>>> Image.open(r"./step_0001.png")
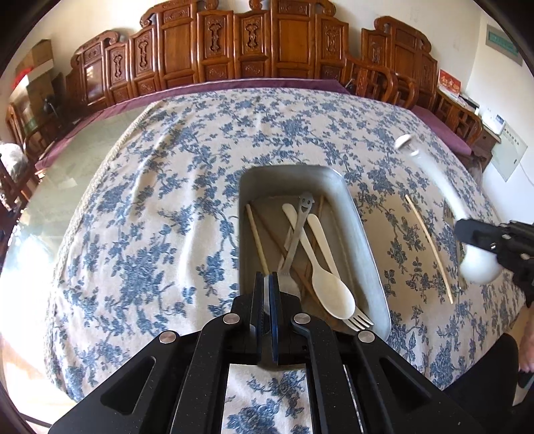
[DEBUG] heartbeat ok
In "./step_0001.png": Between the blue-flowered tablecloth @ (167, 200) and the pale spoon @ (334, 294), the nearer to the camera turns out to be the pale spoon.
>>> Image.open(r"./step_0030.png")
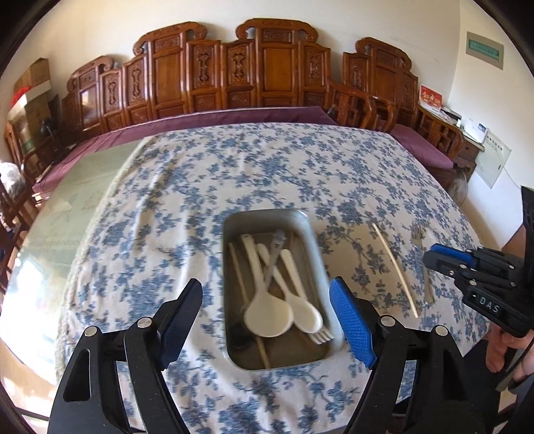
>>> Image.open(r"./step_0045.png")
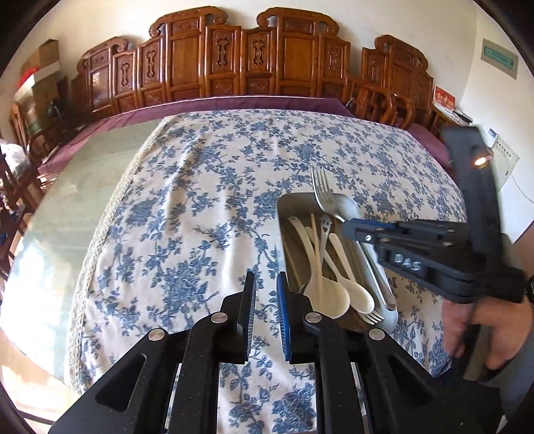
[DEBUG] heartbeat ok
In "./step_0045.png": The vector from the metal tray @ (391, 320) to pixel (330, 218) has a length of 18.1 centimeters.
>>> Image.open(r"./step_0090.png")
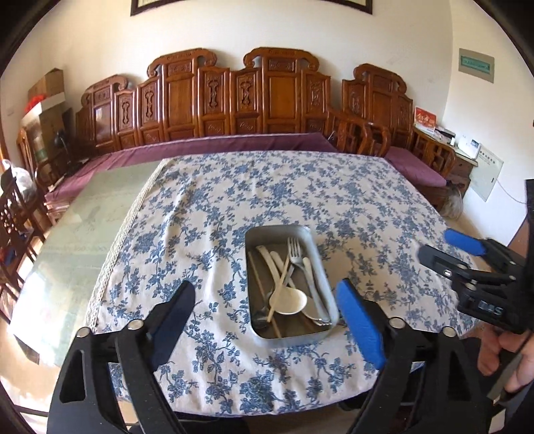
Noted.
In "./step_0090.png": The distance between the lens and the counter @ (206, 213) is 49.1 centimeters.
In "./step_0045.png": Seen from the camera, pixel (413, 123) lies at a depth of 112.3 centimeters.
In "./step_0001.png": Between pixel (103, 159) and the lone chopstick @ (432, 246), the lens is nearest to the lone chopstick @ (432, 246).
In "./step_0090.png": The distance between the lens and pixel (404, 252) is 40.9 centimeters.
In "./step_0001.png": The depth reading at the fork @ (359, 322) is 17.2 centimeters.
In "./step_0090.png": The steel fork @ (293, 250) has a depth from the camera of 38.9 centimeters.
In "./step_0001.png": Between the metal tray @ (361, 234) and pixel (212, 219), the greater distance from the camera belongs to pixel (212, 219).
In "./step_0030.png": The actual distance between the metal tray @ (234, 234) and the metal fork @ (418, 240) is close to 35.9 centimeters.
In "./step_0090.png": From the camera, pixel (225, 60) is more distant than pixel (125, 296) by 73.9 centimeters.
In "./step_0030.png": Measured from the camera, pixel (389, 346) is 5.8 centimeters away.
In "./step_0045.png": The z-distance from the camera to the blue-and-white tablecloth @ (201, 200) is 34.4 centimeters.
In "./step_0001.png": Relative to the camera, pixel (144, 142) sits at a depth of 37.4 centimeters.
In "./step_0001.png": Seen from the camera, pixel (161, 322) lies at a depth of 17.9 centimeters.
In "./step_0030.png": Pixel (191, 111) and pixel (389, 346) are 142.5 centimeters apart.
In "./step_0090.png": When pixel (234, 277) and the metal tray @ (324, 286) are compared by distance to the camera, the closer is the metal tray @ (324, 286).
